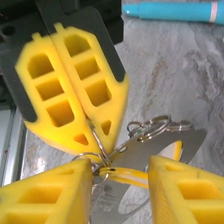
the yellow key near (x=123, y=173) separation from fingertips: 0.6 inches.
